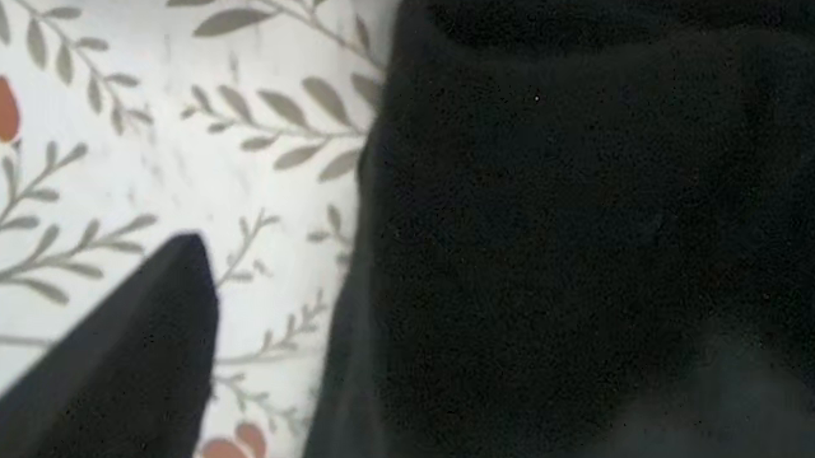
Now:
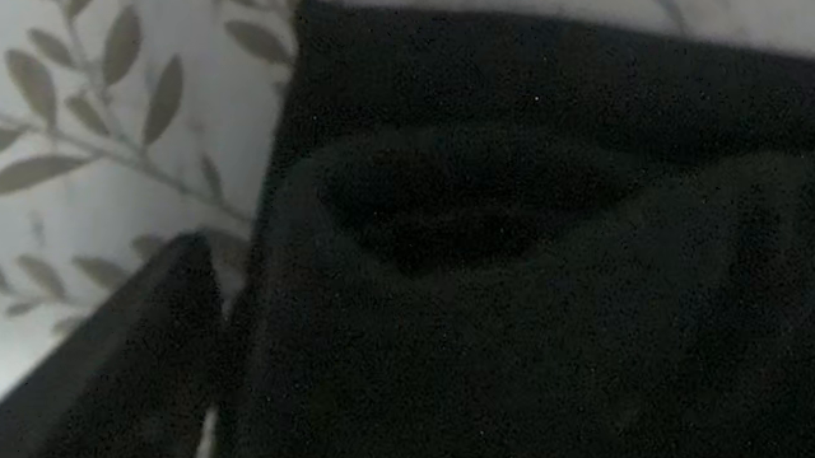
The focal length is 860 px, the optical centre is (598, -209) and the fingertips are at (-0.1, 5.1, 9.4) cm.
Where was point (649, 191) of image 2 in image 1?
[676, 38]
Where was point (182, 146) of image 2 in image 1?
[342, 8]
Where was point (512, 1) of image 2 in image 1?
out of view
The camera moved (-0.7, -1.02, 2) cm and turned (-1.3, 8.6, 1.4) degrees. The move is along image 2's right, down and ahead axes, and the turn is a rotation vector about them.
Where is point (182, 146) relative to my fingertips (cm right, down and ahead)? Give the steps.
In image 1: (342, 8)
Lens distortion: small
Corrected for the turn = (342, 8) rotated by (1.3, -8.6, -1.4) degrees = (201, 7)
Parallax in y = 7 - 146 = -139 px
Pixels from centre = 7 - (-209) = 216 px
Depth = (focal length · move down - pixels from centre · move ahead) / parallax = (860 · (-1.02) - 216 · 2) / (-139) = (-877.2 - 432) / (-139) = -1309.2 / (-139) = 9.4 cm
Right of the camera ≈ -4.6 cm
Down from the camera ≈ 3.7 cm
From the fingertips = (right, down, depth) - fingertips = (-4.6, 3.7, 9.4) - (-0.1, 5.1, 9.4) = (-4.5, -1.4, 0.0) cm
If I closed now, would that point be between the fingertips? maybe
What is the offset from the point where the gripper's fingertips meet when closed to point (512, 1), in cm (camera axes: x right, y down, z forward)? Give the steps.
In image 1: out of view, so can't triangulate
Estimated depth ≈ 10.0 cm
Right of the camera = (x - centre x) · depth / focal length = (512 - 598) · 10.0 / 860 = -1.0 cm
Down from the camera = (y - centre y) · depth / focal length = (1 - (-209)) · 10.0 / 860 = 2.4 cm
From the fingertips = (right, down, depth) - fingertips = (-1.0, 2.4, 10.0) - (-0.1, 5.1, 9.4) = (-0.9, -2.7, 0.6) cm
If I closed now, would that point be between the fingertips? no
